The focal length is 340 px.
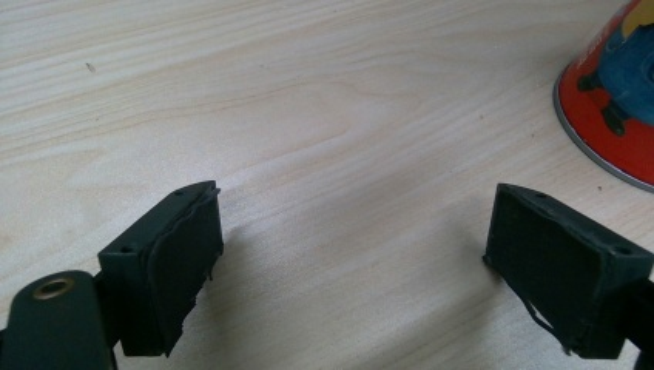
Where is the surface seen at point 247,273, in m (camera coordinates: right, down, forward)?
(-0.023, 0.026, 0.098)

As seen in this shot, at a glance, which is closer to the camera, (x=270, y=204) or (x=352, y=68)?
(x=270, y=204)

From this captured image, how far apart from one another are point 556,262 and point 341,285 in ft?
0.175

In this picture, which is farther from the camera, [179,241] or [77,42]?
[77,42]

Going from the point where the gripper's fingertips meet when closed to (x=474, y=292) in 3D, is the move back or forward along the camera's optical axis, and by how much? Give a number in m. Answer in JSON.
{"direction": "back", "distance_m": 0.017}

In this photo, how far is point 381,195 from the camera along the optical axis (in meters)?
0.111

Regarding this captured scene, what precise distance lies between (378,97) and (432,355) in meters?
0.090

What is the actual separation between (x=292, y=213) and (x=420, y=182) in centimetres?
4.4

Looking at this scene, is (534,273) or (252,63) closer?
(534,273)

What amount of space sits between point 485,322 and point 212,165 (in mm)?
98

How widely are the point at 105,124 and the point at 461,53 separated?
146 millimetres

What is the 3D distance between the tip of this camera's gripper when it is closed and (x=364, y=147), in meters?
0.022

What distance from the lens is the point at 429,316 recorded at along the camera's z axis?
0.093 metres

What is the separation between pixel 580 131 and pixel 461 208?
0.055 metres

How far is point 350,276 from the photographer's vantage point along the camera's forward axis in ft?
0.322

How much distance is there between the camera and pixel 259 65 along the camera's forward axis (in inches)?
5.47

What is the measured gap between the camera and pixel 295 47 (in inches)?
5.69

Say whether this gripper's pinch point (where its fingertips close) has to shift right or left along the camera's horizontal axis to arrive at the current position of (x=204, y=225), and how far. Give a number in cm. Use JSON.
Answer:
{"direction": "left", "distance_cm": 3.9}

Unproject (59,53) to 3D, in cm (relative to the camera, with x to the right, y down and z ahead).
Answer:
(-11.4, -5.6, 14.2)

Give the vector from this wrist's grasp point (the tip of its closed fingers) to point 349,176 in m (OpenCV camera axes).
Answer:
(-0.002, -0.010, 0.001)

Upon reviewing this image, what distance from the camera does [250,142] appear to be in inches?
4.75

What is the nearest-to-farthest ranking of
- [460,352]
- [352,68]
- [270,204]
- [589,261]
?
[589,261] → [460,352] → [270,204] → [352,68]

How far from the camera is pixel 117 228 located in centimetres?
10.5

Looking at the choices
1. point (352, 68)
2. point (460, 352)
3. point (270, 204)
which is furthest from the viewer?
point (352, 68)

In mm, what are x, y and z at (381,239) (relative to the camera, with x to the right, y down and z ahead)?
(17, 17, 104)

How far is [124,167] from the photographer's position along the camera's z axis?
0.115 metres

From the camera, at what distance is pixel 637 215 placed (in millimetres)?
108
